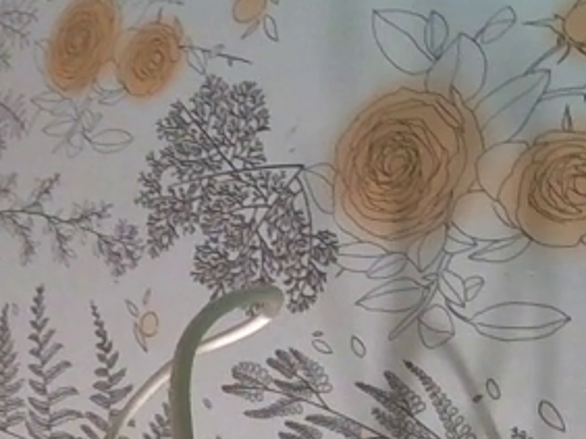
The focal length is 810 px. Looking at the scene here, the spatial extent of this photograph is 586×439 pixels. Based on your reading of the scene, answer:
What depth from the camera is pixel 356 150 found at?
21.5 centimetres

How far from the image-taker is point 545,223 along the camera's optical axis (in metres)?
0.18

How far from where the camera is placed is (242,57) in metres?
0.25

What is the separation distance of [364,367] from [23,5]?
21.8 cm

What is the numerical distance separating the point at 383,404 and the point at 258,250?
0.184 ft

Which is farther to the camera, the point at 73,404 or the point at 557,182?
the point at 73,404

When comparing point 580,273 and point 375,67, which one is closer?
point 580,273

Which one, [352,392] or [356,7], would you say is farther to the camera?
[356,7]

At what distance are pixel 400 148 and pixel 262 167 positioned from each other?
43 millimetres

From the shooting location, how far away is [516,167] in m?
0.19

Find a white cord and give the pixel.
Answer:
(190, 398)

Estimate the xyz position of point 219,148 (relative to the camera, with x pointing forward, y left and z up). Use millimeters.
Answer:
(243, 22, 21)

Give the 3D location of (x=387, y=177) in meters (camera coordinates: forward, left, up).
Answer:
(0.208, -0.023, 0.010)

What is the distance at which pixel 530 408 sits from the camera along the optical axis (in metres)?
0.18

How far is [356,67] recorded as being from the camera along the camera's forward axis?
0.22m

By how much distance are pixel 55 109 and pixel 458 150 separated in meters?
0.16

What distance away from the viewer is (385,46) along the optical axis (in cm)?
21.8

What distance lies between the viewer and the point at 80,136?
0.28 m
